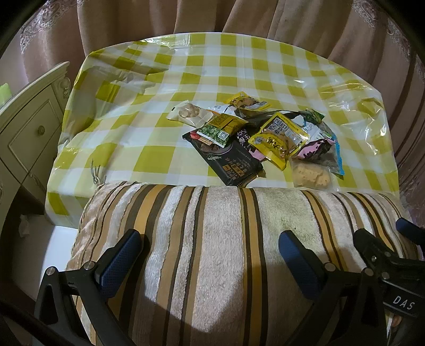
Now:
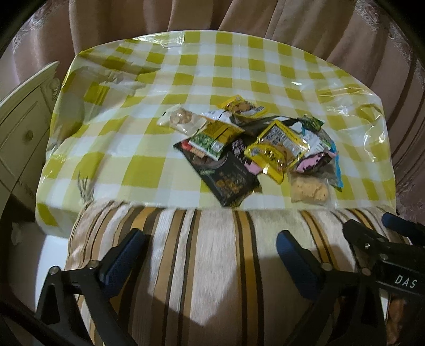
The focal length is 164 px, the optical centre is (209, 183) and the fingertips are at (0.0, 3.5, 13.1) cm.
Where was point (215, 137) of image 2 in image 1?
[221, 128]
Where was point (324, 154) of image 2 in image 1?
[323, 141]
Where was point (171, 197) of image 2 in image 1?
[180, 180]
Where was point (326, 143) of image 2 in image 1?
[326, 133]
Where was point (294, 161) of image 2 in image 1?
[296, 149]
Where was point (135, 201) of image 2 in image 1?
[147, 182]
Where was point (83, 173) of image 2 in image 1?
[96, 161]
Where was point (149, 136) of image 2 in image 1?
[160, 129]
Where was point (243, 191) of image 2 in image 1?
[248, 175]
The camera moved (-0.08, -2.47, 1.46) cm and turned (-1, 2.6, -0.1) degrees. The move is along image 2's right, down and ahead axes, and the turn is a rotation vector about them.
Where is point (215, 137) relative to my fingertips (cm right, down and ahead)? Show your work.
In image 1: (221, 128)
Lens distortion: too large to triangulate
Estimated depth ≈ 22.6 cm
Right of the camera = (x - centre x) * depth / focal length = (215 - 209) * 22.6 / 164 = 0.8 cm
Down from the camera = (y - centre y) * depth / focal length = (137 - 183) * 22.6 / 164 = -6.3 cm
From the fingertips = (right, down, depth) - fingertips = (0.8, -6.3, 22.6) - (0.0, 3.5, 13.1) = (0.8, -9.8, 9.5) cm
Between the fingers? no
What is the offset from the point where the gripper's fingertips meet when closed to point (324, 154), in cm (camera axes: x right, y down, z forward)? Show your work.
In image 1: (323, 141)
Lens distortion: too large to triangulate
Estimated depth ≈ 18.7 cm
Right of the camera ≈ 16.1 cm
Down from the camera ≈ -4.0 cm
From the fingertips = (right, down, depth) - fingertips = (16.1, -4.0, 18.7) - (0.0, 3.5, 13.1) = (16.1, -7.5, 5.6) cm
Between the fingers? no
